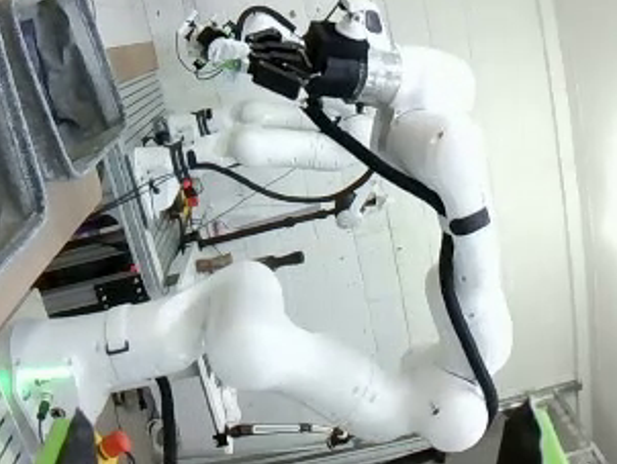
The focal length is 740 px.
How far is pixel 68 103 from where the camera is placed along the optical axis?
98.9 cm

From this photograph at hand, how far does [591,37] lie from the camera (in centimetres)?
316.1

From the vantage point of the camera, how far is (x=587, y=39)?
10.538 ft

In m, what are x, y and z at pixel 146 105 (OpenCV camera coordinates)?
(-0.568, -0.447, 2.541)

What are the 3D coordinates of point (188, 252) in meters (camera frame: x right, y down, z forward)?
(-0.413, 0.071, 2.548)

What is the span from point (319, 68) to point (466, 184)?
22.3 cm

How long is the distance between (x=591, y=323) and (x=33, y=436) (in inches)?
133.45

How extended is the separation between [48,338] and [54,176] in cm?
32.2

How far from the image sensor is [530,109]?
3.67 metres

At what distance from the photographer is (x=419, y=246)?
3737 mm

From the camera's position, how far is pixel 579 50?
3329 mm

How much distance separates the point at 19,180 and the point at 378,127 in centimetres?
46.8

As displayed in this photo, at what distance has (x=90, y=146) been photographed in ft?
3.10

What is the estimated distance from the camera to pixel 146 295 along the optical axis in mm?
2124

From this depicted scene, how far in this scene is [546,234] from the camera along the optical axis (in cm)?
384.6

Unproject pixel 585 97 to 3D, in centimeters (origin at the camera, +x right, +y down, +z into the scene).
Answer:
(133.3, -64.2, 335.7)

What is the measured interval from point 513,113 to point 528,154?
8.94 inches
